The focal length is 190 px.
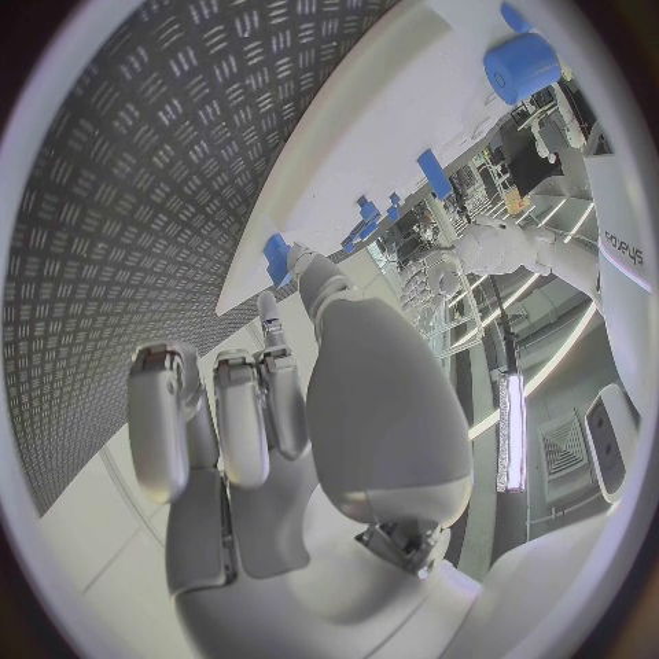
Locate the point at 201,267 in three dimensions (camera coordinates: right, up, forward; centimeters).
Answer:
(-6.8, 2.8, 8.8)

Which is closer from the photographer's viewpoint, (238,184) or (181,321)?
(238,184)

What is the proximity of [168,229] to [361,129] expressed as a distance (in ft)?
0.261

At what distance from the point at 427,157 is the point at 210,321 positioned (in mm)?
230

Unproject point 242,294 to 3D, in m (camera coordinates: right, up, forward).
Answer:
(-0.081, 0.028, 0.175)

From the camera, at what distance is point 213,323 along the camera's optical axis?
0.573 ft

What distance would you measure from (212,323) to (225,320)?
3.5cm

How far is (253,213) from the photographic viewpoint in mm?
85

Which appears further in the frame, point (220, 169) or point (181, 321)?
point (181, 321)

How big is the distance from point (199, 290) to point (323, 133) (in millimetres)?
103

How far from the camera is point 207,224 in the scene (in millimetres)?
68

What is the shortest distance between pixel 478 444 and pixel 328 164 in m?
2.811

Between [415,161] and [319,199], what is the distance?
0.101 m

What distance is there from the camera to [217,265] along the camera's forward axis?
10.1 cm

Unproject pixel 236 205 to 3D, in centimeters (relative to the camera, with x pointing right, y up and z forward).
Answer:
(-4.0, 4.6, 7.3)

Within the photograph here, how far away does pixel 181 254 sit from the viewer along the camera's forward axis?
0.068 m

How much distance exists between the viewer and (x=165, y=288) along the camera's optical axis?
75mm

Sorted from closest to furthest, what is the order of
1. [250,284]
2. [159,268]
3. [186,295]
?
1. [159,268]
2. [186,295]
3. [250,284]

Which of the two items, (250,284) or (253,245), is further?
(250,284)

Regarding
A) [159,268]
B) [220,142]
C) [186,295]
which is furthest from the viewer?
[186,295]

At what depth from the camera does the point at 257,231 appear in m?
0.098

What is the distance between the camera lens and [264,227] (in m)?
0.100

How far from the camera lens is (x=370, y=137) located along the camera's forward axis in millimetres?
62
